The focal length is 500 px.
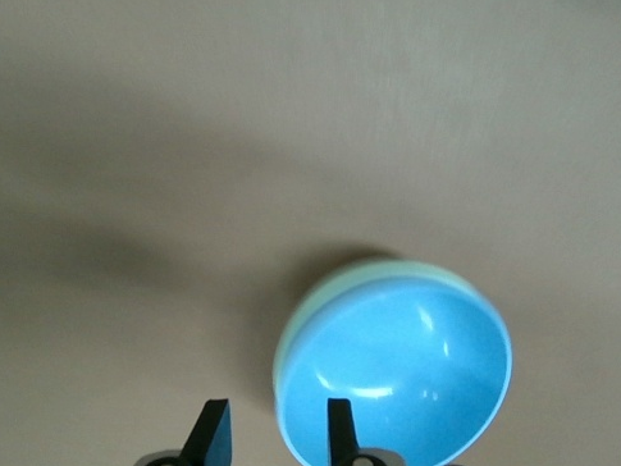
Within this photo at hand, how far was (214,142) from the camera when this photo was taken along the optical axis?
286 mm

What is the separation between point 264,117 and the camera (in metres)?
0.28

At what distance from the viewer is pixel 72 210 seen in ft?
0.94

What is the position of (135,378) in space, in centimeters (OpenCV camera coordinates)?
(-11.6, 9.6, 32.5)

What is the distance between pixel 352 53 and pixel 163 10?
0.343 ft

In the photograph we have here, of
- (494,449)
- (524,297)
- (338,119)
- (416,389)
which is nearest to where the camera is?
(338,119)

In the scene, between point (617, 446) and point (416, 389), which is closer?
point (416, 389)

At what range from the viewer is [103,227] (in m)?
0.29

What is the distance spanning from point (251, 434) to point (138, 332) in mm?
110

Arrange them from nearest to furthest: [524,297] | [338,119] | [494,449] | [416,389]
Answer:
[338,119] < [416,389] < [524,297] < [494,449]

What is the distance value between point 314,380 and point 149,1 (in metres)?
0.23

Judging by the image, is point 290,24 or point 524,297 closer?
point 290,24

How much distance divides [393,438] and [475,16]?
10.26 inches

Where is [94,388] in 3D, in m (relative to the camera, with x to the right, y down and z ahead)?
(-0.143, 0.103, 0.324)

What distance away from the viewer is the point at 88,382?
32.2cm

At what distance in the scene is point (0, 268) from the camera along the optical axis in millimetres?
292

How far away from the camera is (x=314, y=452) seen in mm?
274

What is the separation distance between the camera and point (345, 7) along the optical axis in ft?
0.90

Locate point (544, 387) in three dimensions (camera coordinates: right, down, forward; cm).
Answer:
(17.6, 11.6, 37.0)

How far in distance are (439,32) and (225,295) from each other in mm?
202

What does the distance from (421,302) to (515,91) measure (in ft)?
0.46

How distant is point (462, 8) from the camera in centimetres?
28.1

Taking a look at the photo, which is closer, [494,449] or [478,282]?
[478,282]
